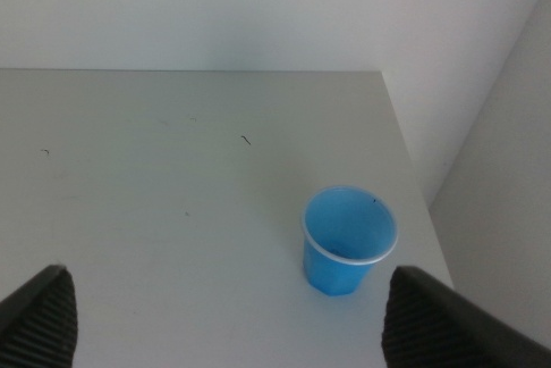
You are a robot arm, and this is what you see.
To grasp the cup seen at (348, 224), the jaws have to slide right.
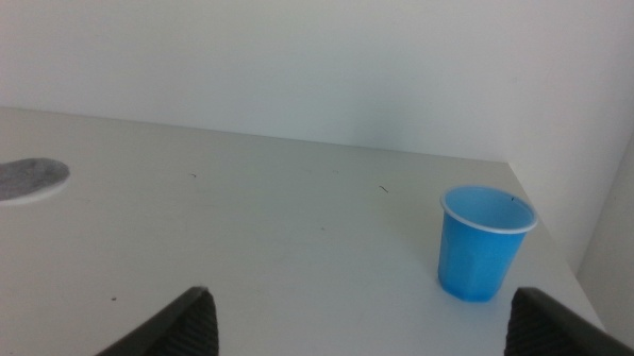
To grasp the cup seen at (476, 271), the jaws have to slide right.
